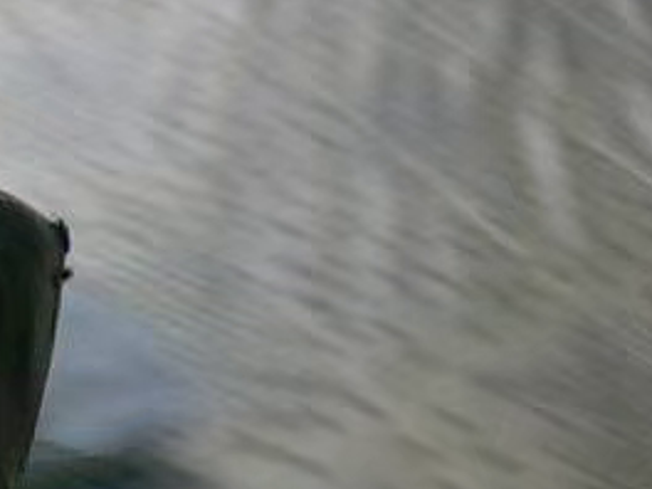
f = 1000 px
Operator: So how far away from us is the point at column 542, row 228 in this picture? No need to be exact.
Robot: 0.40 meters
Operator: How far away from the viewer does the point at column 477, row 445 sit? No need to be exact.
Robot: 0.31 meters
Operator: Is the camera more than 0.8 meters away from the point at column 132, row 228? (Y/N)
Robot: N
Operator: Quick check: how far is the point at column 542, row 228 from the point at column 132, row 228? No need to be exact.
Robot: 0.16 meters
